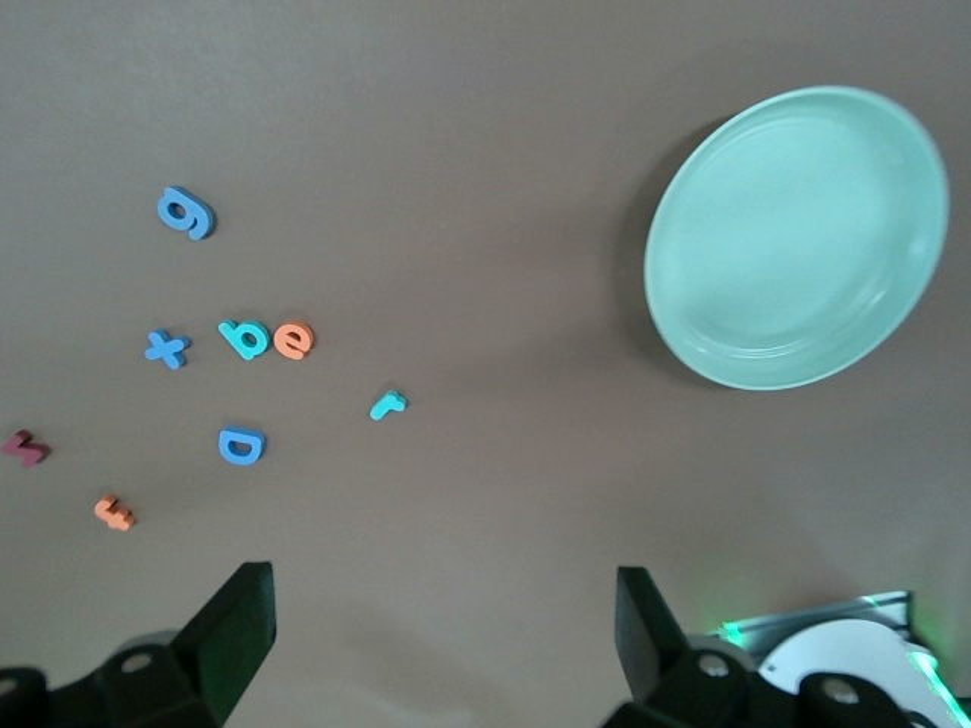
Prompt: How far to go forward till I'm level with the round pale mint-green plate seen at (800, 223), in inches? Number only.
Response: 9.7

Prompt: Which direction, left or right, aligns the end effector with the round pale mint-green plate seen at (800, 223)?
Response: right

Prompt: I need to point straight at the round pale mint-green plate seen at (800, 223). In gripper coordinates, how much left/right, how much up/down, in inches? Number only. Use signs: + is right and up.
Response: [8.8, 5.1]

